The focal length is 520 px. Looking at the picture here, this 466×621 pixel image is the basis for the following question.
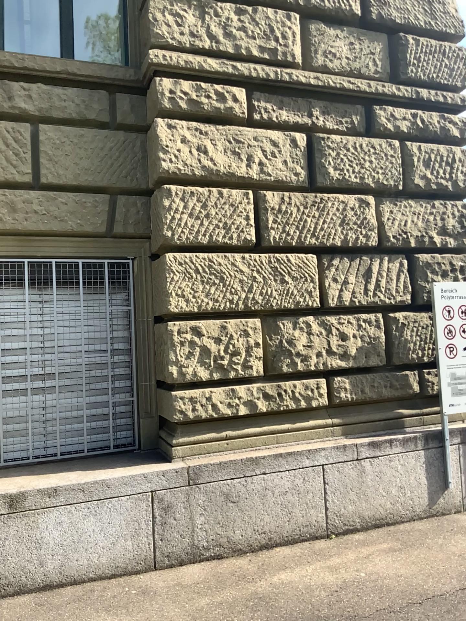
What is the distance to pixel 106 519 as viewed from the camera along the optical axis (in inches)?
131

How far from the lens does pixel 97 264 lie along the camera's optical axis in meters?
4.14

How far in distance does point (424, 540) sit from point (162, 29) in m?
4.25

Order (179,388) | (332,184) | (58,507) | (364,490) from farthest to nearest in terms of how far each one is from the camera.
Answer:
(332,184) > (364,490) > (179,388) > (58,507)

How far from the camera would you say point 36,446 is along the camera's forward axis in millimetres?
3889

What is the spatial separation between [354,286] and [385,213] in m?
0.73

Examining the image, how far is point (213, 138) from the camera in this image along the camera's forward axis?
13.2 ft

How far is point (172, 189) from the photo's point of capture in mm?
3812

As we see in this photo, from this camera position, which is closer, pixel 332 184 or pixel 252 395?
pixel 252 395

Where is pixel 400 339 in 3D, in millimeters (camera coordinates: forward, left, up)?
(4434, -1445, -308)

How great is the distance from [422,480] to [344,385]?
1002 millimetres

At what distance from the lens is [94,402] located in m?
4.11

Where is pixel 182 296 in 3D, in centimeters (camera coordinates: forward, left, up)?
(379, 37, 6)

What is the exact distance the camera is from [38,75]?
3891 mm

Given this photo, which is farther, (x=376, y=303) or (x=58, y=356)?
(x=376, y=303)

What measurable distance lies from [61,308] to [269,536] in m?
2.32

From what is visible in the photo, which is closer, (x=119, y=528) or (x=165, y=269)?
(x=119, y=528)

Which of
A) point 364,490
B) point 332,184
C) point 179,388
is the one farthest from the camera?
point 332,184

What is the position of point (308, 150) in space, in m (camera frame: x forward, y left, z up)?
(4.30, -0.63, 1.28)

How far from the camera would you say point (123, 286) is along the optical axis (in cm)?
424

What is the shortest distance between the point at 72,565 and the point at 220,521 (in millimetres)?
995

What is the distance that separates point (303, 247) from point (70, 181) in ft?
6.16

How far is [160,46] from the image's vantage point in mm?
3910
